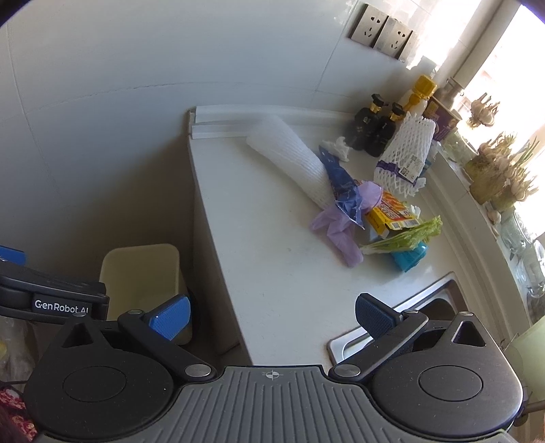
The spot at <184, 236> sits 773 mm from the camera.
In this image, the depth of the spot at <165, 257> is roughly 625 mm.
The depth of the spot at <413, 144> is 468 mm.
Along the camera's viewing axis, the spot at <243, 314> is 318 mm out.
Between the spot at <325, 426> and the spot at <439, 56>, the one that comes first in depth is the spot at <325, 426>.
The spot at <413, 144> and the spot at <325, 426> are 566 mm apart.
